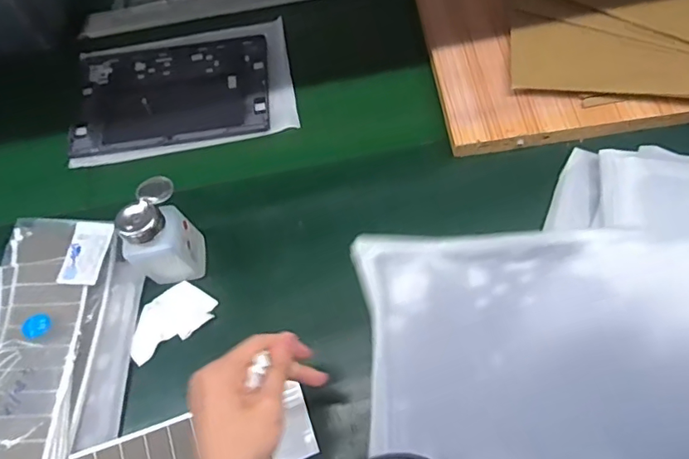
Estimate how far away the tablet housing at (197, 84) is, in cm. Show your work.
Edge pixels: (70, 128), (293, 86)
True size ≈ 30.3 cm
Size in the image = √((293 − 70)² + (128 − 86)²) = 227 px
Focal length ≈ 500 px
Distance from the camera = focal length × true size / size in the image = 500 × 30.3 / 227 = 66.7 cm
